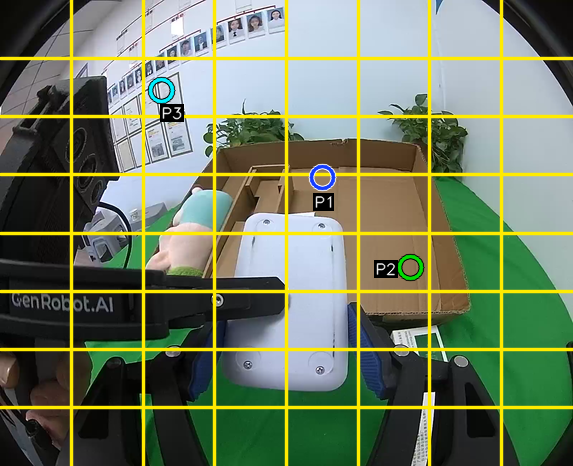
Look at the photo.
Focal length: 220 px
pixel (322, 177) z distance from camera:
45.3 cm.
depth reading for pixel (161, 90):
117.2 cm.
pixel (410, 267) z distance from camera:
29.4 cm.
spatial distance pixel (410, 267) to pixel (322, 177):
26.6 cm.
